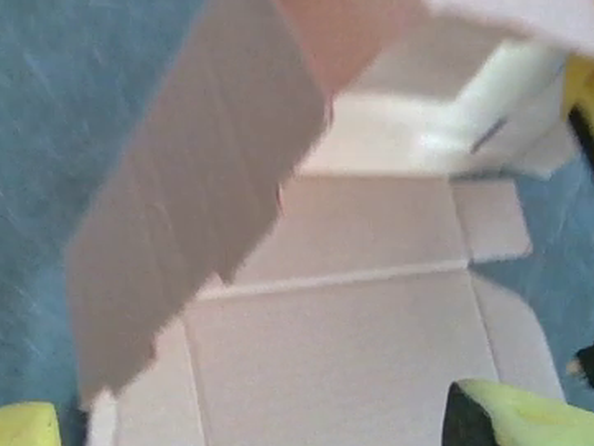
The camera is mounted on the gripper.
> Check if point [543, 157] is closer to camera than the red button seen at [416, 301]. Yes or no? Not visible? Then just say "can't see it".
can't see it
